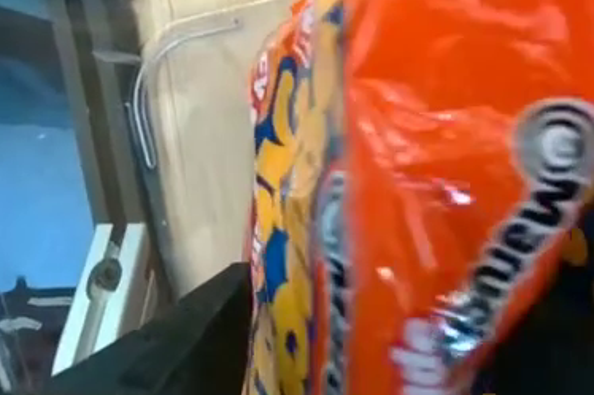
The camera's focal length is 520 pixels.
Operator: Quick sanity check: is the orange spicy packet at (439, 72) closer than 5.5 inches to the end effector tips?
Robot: Yes.
